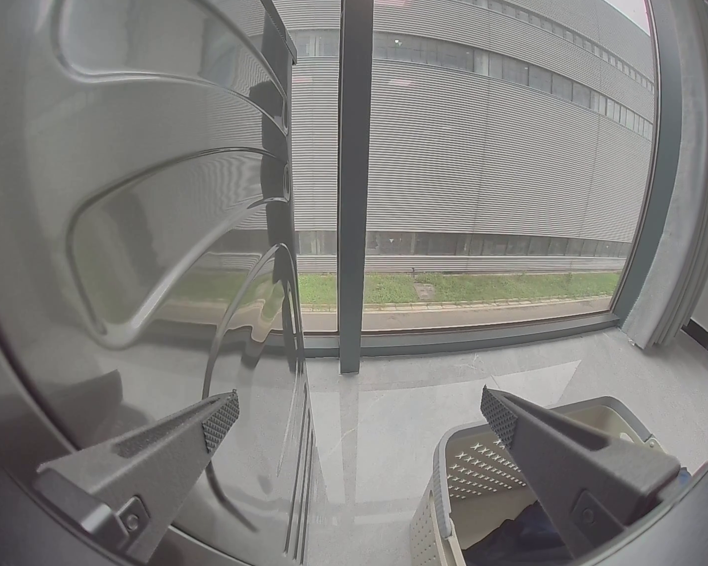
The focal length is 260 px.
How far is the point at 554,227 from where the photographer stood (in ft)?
2.76

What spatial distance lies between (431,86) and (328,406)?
39.29 inches

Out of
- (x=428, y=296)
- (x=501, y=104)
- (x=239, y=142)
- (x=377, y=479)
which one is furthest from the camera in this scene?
(x=428, y=296)

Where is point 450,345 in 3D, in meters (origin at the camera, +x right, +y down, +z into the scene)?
(0.370, 0.244, 0.947)

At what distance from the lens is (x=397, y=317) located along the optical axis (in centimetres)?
96.3

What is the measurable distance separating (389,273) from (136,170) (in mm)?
834

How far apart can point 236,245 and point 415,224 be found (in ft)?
2.35

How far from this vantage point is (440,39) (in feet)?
1.78

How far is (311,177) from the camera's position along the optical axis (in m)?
0.70

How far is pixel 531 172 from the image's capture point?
741mm

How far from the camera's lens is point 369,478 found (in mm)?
544

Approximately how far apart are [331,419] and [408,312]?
0.47 m

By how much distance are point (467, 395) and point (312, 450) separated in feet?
1.69

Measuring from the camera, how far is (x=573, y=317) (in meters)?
1.05

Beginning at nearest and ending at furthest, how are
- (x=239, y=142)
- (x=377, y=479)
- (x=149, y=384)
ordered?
(x=149, y=384)
(x=239, y=142)
(x=377, y=479)

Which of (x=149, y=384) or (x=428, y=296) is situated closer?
(x=149, y=384)

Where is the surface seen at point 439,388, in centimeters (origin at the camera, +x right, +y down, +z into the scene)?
(28.1, 35.2, 80.4)

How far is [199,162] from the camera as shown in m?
0.11

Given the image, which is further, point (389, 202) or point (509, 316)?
point (509, 316)

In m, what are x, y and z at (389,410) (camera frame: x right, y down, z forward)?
(0.106, 0.385, 0.732)

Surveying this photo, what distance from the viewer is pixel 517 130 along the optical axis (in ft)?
2.21

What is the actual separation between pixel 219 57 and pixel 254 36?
0.245ft
